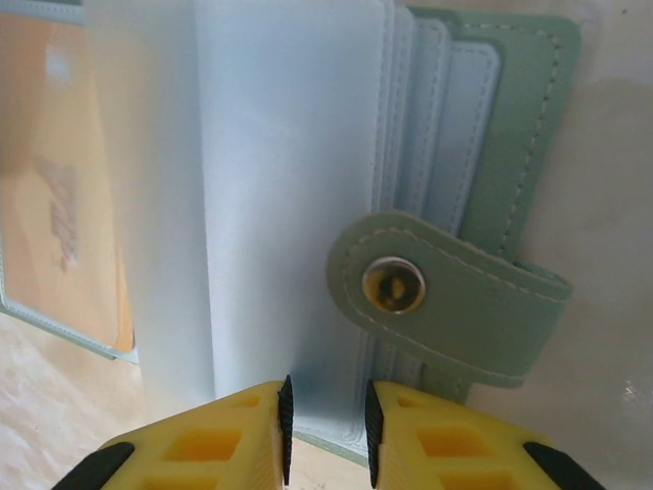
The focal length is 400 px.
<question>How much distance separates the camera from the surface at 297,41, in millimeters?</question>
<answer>75 mm.</answer>
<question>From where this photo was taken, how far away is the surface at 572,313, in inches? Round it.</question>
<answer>3 in.</answer>
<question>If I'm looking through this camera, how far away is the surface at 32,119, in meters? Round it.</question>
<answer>0.12 m.</answer>
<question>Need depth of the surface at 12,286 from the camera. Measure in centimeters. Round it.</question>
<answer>15 cm.</answer>
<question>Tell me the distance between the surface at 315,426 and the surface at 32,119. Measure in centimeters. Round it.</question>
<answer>12 cm.</answer>
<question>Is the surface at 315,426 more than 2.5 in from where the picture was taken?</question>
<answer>Yes.</answer>
